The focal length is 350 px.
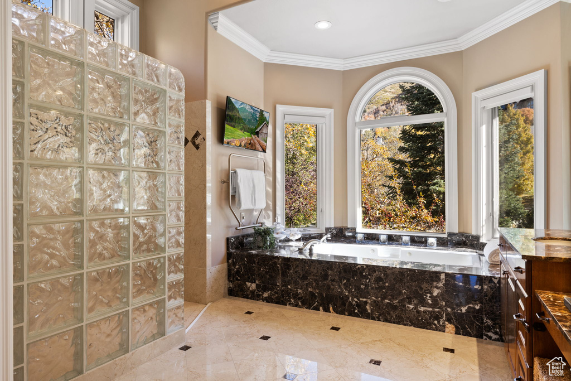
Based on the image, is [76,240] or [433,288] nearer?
[76,240]

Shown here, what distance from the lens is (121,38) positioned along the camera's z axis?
3.51 metres

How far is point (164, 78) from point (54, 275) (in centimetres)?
134

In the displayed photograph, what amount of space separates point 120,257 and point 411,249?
2.82 meters

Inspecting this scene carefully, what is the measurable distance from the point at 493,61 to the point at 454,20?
55 cm

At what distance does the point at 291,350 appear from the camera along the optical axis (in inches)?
92.9

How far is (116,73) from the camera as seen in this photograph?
6.66 ft

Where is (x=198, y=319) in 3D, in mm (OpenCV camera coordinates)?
(-710, 1059, 2893)

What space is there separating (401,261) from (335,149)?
1.84m

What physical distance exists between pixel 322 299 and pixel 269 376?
1.07 metres

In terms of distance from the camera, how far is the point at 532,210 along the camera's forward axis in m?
3.06

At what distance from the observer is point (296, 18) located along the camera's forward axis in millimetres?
3359

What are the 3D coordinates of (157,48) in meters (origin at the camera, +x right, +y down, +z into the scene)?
(-1.29, -1.43, 3.57)

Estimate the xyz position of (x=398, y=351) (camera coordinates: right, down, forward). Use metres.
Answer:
(0.74, 1.06, 2.33)

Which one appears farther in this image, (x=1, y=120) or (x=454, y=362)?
(x=454, y=362)

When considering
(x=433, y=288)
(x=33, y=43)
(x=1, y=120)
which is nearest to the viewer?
(x=1, y=120)

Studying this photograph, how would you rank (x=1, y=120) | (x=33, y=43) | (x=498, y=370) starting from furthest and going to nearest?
(x=498, y=370), (x=33, y=43), (x=1, y=120)

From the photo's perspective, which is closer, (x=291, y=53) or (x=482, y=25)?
(x=482, y=25)

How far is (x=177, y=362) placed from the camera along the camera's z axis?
220 centimetres

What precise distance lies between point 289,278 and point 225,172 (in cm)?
120

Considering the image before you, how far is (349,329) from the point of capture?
267 cm

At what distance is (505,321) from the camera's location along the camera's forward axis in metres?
2.16

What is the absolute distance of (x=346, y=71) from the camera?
4363mm
